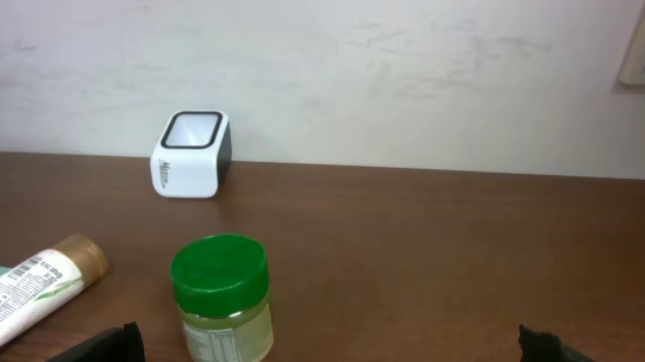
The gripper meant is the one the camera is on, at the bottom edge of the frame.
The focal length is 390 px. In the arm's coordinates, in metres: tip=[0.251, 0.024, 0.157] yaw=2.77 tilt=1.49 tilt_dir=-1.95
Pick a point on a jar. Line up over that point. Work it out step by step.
Jar: pixel (220, 272)
Going straight down, the gripper lands: below the image
Offset right in the image: about -0.070 m
Offset up in the image: about 0.140 m
Image right, in the arm's axes = (cos(yaw), sin(yaw)) = (cos(2.77), sin(2.77)) = (-0.932, 0.363)
Image up, in the arm's axes = (-sin(yaw), cos(yaw)) = (-0.363, -0.932)
Move = offset right * image right + offset up * image up = -0.070 * (-0.932, 0.363) + 0.140 * (-0.363, -0.932) = (0.014, -0.156) m
New position = tip + move = (0.251, 0.024) + (0.014, -0.156) = (0.265, -0.132) m
Distance to move = sqrt(0.014^2 + (-0.156)^2) = 0.157 m
Lined up before the move (within 0.02 m)? 0.157 >= 0.02, so no
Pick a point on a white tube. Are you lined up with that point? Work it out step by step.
White tube: pixel (6, 306)
Going straight down, the gripper lands: below the image
Offset right in the image: about -0.247 m
Offset up in the image: about 0.156 m
Image right, in the arm's axes = (cos(yaw), sin(yaw)) = (cos(2.77), sin(2.77)) = (-0.932, 0.363)
Image up, in the arm's axes = (-sin(yaw), cos(yaw)) = (-0.363, -0.932)
Move = offset right * image right + offset up * image up = -0.247 * (-0.932, 0.363) + 0.156 * (-0.363, -0.932) = (0.174, -0.235) m
New position = tip + move = (0.251, 0.024) + (0.174, -0.235) = (0.425, -0.211) m
Distance to move = sqrt(0.174^2 + (-0.235)^2) = 0.292 m
Lined up (within 0.02 m)? 0.292 >= 0.02, so no
